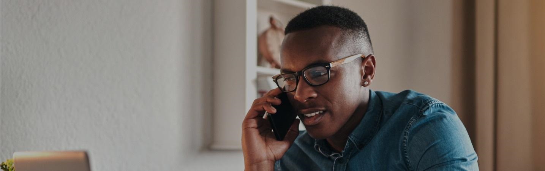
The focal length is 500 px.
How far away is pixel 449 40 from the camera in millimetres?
2873

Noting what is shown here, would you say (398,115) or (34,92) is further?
(34,92)

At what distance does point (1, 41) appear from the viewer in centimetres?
155

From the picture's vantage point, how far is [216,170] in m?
2.18

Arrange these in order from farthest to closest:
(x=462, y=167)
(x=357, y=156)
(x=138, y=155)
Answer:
1. (x=138, y=155)
2. (x=357, y=156)
3. (x=462, y=167)

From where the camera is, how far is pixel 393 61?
125 inches

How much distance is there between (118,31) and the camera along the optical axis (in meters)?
1.86

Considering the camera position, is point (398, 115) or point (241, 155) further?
point (241, 155)

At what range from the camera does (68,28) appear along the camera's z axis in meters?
1.71

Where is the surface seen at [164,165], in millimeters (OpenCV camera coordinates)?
(-434, 321, 2020)

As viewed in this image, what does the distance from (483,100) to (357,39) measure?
58.9 inches

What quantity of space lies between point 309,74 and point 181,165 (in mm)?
945

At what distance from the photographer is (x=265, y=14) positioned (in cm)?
233

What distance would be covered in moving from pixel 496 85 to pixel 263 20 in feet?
4.26

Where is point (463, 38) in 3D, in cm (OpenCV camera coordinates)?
(107, -26, 280)

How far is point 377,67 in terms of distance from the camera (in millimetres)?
3111

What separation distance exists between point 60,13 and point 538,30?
7.05 ft

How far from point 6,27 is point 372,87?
6.92 ft

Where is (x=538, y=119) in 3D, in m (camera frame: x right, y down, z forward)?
(1.30, 0.16, 2.45)

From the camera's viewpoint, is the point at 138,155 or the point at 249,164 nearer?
the point at 249,164

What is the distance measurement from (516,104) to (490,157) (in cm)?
31

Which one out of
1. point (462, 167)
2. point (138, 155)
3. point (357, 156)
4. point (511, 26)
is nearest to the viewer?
point (462, 167)

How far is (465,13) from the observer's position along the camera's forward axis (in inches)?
111
